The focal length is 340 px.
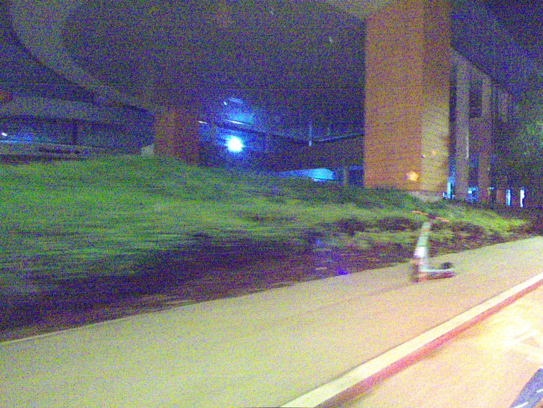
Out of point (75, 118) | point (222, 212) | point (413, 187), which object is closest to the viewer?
point (222, 212)

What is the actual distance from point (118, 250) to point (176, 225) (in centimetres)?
108

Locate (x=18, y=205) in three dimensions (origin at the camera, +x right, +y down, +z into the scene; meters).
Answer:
(-2.90, 0.02, 3.95)

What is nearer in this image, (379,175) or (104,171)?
(104,171)

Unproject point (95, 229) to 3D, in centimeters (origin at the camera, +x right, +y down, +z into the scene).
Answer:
(-211, 30, 411)

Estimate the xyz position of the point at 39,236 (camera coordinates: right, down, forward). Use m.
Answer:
(-2.49, 0.33, 3.69)

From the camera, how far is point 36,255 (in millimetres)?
3477

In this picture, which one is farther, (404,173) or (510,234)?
(404,173)

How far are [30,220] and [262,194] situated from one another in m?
6.45

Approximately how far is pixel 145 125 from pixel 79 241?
47.3m

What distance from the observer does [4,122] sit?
1947 inches

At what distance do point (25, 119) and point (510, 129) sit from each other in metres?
54.4

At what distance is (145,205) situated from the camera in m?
5.43

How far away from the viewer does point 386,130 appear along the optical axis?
1720 centimetres

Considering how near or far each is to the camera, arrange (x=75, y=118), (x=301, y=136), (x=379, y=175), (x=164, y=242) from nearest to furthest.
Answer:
(x=164, y=242) < (x=379, y=175) < (x=75, y=118) < (x=301, y=136)

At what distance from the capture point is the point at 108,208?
4.87 m

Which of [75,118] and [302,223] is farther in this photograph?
[75,118]

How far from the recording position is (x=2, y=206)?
12.1ft

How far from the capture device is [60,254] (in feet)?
11.9

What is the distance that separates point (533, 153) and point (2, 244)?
26.7 meters

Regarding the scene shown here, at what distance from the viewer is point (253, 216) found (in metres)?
7.00

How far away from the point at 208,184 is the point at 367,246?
4317mm

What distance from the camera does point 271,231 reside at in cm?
613
